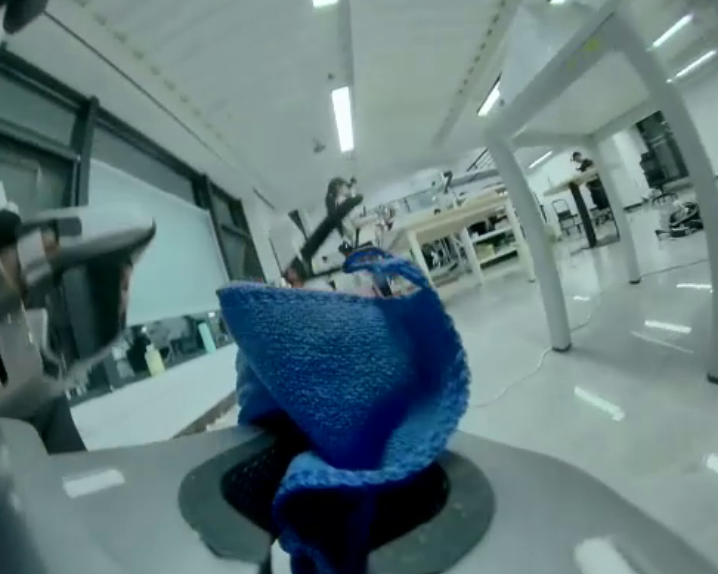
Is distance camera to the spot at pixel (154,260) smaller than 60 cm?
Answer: No
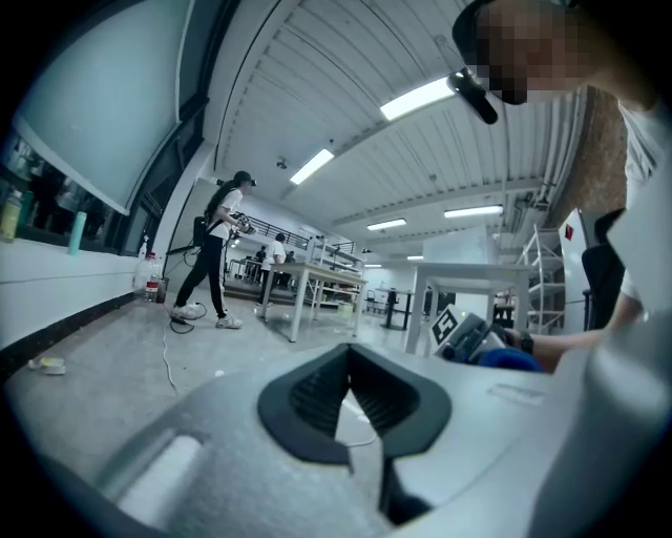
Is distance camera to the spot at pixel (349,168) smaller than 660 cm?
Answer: Yes
